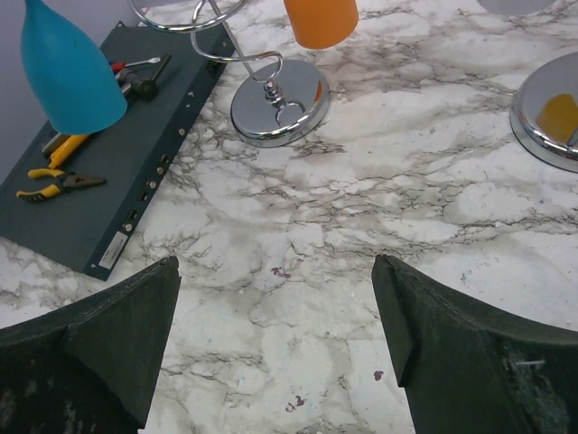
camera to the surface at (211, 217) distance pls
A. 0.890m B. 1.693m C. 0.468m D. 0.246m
C

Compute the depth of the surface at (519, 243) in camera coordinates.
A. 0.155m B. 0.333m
B

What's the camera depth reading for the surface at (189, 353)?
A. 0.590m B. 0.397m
B

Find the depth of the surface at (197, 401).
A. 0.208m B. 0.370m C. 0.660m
B

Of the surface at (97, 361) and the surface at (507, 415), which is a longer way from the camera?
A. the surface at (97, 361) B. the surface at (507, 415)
A

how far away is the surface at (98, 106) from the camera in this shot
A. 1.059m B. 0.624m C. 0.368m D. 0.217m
C

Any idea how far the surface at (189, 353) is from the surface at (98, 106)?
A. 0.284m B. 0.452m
A

